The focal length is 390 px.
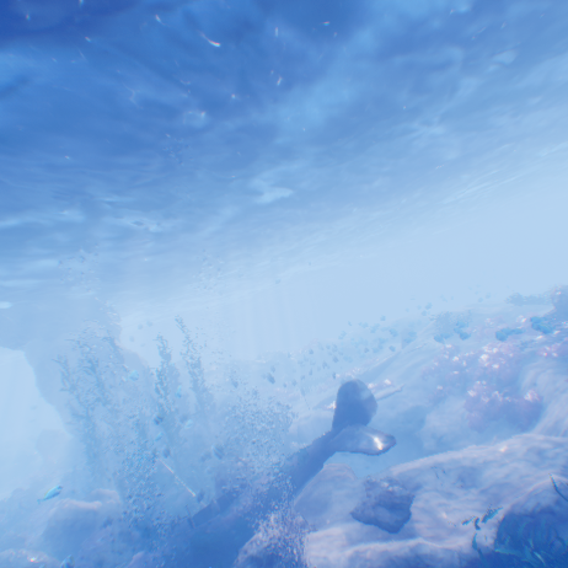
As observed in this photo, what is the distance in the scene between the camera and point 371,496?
9.67 metres

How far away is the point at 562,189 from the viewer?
192 ft

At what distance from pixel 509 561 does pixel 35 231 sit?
753 inches

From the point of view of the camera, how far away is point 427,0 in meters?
10.2

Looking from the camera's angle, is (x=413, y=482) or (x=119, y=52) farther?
(x=413, y=482)

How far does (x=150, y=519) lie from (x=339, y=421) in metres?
7.37

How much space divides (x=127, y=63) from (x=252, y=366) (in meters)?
31.8

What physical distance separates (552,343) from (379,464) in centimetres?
1061

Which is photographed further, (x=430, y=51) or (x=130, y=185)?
(x=130, y=185)

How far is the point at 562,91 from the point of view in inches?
743

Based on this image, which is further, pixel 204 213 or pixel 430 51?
pixel 204 213

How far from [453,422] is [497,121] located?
15175mm

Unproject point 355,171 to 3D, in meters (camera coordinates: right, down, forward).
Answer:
(3.87, -5.88, 21.43)

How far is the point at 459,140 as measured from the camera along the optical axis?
846 inches

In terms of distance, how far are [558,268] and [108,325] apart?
8386 cm

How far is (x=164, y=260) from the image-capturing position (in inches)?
1106

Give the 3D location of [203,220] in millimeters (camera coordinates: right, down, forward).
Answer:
(-4336, -3333, 21988)

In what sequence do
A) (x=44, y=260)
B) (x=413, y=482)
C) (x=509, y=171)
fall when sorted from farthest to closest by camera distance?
1. (x=509, y=171)
2. (x=44, y=260)
3. (x=413, y=482)

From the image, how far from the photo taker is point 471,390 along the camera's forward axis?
18068 mm

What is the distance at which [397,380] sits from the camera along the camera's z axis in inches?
990

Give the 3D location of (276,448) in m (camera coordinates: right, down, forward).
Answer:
(-0.40, 8.62, 19.86)

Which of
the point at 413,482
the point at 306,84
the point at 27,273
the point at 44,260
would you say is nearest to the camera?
the point at 413,482

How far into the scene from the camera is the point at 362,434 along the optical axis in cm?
1208
